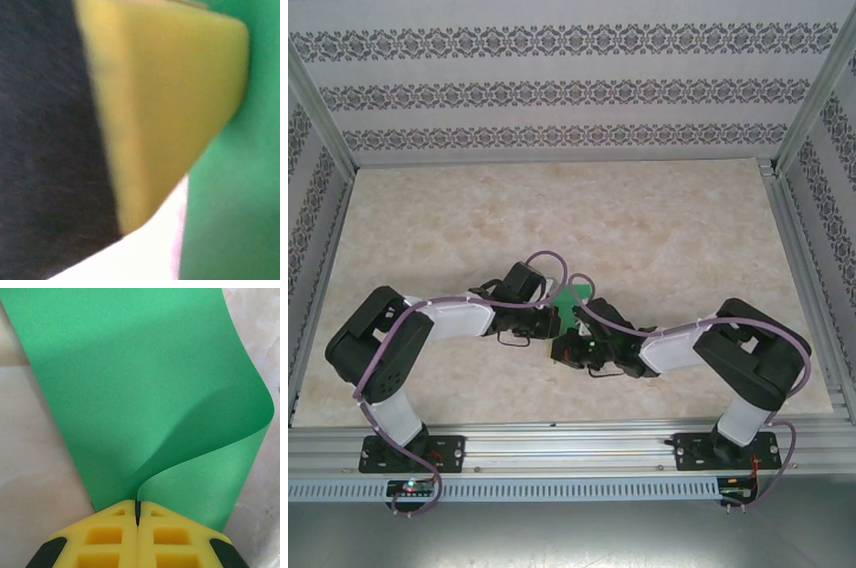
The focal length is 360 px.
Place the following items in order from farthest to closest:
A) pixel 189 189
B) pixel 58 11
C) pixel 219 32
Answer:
pixel 189 189
pixel 219 32
pixel 58 11

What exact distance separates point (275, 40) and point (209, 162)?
1.18 inches

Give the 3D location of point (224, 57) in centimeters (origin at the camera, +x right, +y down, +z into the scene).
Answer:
(1.4, -1.4, 6.3)

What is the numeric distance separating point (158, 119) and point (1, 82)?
2.1 centimetres

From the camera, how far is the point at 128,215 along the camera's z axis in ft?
0.179

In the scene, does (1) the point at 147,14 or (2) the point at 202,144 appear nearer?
(1) the point at 147,14

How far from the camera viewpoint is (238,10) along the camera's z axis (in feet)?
0.244

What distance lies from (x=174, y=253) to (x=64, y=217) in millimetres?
54

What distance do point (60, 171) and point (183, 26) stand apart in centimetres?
2.6

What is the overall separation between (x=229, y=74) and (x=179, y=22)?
0.82 inches

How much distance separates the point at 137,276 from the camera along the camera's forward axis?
113mm

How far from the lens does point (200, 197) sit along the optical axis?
8.8 cm

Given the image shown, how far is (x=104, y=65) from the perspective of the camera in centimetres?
4.2

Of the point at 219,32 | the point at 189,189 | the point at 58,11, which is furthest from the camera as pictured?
the point at 189,189

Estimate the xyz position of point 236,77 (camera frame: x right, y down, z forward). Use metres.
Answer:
(0.018, -0.012, 0.069)

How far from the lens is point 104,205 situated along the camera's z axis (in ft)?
0.172

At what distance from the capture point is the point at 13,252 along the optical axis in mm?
52

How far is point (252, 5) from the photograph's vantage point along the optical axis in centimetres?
7.2

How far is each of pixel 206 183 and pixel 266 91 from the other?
0.086 ft

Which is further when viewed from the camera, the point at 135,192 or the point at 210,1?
the point at 210,1

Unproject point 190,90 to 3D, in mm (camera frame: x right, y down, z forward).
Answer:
(8, -7, 55)

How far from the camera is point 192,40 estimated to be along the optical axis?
0.053m
